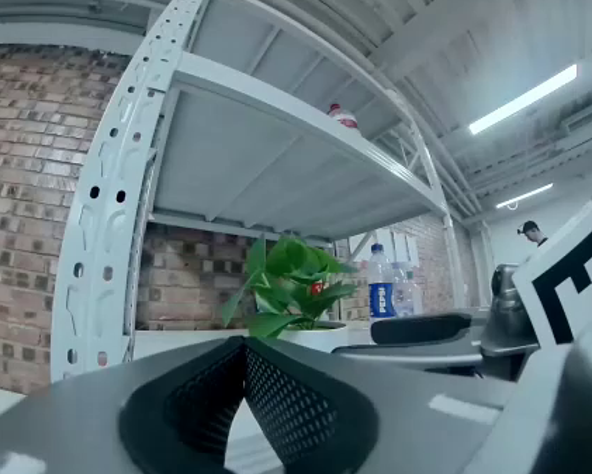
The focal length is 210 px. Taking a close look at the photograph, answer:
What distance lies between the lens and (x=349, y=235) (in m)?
1.108

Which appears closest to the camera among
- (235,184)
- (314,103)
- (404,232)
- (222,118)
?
(222,118)

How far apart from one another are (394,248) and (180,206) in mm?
1732

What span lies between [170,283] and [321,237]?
74.2cm

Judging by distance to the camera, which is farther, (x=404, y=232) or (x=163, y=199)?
(x=404, y=232)

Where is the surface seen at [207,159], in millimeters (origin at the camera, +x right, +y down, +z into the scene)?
(-184, -169, 411)

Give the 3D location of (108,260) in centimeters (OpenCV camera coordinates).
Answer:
(-12.7, 1.7, 11.0)

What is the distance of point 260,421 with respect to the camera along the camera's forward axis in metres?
0.086

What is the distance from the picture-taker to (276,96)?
0.890 ft

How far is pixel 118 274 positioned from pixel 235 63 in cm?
75.2

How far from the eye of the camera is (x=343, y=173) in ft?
1.738

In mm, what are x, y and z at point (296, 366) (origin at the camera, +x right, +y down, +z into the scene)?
(2, 52, 79)

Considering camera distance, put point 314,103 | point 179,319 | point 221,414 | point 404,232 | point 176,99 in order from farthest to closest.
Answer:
1. point 404,232
2. point 314,103
3. point 179,319
4. point 176,99
5. point 221,414

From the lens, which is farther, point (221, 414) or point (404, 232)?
point (404, 232)

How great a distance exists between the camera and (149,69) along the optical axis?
0.157 meters

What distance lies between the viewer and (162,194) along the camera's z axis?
1.732 feet

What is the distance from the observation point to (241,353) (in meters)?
0.096

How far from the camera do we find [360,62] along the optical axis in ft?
4.511

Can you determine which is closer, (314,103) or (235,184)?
(235,184)

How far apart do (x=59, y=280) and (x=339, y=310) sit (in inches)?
44.61

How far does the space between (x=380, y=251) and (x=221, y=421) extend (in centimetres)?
48.4

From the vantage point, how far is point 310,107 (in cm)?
31.7

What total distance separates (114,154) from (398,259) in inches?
79.33
